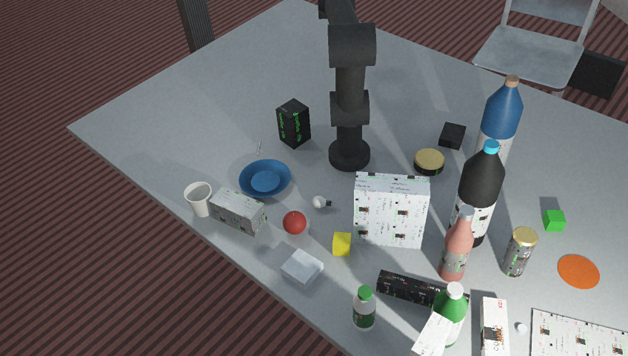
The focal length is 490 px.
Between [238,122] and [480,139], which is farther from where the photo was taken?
[238,122]

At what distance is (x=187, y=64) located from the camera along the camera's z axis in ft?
5.94

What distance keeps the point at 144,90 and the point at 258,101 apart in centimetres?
41.7

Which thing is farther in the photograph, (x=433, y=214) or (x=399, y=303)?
(x=433, y=214)

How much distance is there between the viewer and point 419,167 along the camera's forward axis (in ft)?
4.46

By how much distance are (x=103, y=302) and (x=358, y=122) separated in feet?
4.85

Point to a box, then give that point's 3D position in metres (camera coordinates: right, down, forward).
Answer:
(238,211), at (-0.188, 0.082, 1.227)

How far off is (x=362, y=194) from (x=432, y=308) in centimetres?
28.1

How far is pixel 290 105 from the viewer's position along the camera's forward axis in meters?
1.42

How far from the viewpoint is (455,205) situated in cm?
114.4

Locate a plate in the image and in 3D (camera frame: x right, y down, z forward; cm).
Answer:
[264,178], at (-14.0, 0.1, 139.4)

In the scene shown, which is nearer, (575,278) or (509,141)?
(575,278)

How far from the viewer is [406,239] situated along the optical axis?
1.19 meters

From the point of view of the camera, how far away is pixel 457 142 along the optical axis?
1.42 m

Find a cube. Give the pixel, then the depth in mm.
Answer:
(341, 244), 1181 mm

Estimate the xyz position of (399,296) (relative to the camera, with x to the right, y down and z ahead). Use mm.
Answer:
(194, 268, 1113)

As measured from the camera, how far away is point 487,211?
110.0 cm

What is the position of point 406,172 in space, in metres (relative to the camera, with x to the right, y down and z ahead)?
(0.263, -0.016, 1.386)

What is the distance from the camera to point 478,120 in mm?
1518

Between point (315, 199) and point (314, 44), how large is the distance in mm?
795
